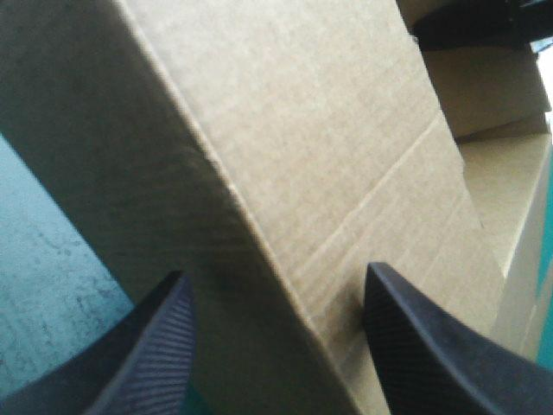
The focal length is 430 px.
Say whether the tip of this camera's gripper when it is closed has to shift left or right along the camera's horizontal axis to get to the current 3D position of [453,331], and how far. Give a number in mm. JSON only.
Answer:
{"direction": "right", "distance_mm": 32}

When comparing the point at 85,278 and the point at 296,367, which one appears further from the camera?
the point at 85,278

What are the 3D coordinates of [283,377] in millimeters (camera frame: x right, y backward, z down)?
(3, -139, 62)

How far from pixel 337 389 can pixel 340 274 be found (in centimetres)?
3.1

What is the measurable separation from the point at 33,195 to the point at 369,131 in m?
0.370

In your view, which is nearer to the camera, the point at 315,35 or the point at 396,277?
the point at 396,277

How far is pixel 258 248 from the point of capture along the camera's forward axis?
10.4cm

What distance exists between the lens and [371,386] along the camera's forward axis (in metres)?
0.125

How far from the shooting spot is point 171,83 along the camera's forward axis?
0.303ft

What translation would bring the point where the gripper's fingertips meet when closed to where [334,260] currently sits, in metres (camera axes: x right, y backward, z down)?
(0.016, -0.002, -0.010)

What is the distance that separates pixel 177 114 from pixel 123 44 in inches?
0.71

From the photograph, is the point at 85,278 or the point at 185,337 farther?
the point at 85,278

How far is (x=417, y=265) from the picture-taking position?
0.157 meters

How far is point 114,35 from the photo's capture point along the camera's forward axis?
0.299ft

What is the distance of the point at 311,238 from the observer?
0.117 metres

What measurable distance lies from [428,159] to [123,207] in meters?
0.121

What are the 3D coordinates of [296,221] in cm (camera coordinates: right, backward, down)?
(0.6, -11.3, 0.9)

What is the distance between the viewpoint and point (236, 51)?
4.29 inches

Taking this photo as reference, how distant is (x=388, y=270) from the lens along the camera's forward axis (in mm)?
110

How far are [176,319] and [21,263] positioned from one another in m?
0.346

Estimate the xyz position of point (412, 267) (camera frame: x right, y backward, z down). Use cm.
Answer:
(5.0, -15.4, 2.9)

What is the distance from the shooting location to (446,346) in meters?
0.076

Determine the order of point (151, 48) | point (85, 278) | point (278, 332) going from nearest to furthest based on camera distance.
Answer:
point (151, 48) < point (278, 332) < point (85, 278)

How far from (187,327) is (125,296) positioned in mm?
315

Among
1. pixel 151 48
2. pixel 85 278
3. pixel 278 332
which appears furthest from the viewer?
pixel 85 278

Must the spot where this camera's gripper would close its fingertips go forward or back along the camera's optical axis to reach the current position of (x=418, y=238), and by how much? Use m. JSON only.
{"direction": "forward", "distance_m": 0.041}

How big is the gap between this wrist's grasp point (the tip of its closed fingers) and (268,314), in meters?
0.005
